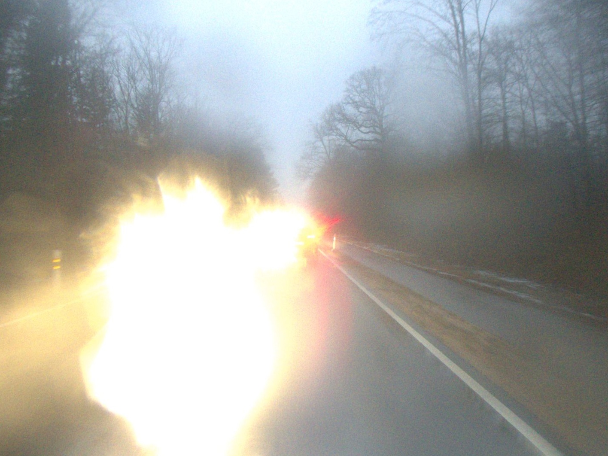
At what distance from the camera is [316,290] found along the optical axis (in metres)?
28.6

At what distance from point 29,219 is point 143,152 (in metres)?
14.9

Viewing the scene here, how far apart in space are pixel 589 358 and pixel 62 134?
32986 mm

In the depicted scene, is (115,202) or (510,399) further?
(115,202)

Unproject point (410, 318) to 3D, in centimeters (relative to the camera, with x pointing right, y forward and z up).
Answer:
(175, 1135, -141)

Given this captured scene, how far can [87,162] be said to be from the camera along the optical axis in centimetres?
3717

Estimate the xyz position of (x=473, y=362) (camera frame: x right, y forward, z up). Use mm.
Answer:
(2089, 8518, -1577)

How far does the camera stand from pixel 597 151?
21182 mm

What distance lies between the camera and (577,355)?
355 inches

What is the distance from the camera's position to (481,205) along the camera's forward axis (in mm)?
44836

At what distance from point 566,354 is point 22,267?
2279 cm

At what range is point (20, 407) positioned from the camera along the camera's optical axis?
20.2 feet

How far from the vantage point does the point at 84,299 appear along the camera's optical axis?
52.5ft

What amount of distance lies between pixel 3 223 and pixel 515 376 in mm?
25361

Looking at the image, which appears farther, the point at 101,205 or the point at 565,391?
the point at 101,205

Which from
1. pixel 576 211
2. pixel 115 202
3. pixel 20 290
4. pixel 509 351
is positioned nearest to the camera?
pixel 509 351

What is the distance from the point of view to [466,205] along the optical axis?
46.8 m

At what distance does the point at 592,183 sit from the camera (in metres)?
23.8

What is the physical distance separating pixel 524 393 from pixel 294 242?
2197 centimetres

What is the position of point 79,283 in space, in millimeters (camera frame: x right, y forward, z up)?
(-6661, 20674, -1564)

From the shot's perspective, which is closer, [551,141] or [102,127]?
[551,141]

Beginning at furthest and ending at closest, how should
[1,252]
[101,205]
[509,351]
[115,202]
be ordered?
[115,202]
[101,205]
[1,252]
[509,351]

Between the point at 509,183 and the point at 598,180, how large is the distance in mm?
15314
